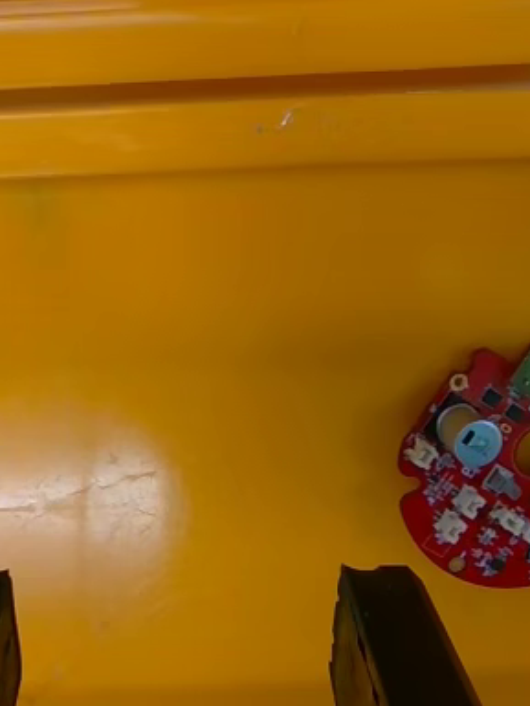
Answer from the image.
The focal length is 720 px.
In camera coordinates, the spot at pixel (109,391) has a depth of 9.8 inches.
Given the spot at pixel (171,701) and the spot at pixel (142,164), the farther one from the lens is the spot at pixel (171,701).
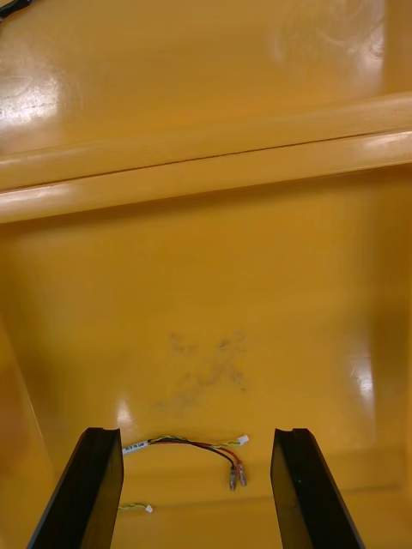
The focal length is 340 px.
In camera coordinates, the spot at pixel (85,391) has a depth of 10.5 inches.
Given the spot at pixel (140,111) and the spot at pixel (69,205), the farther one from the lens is the spot at pixel (140,111).
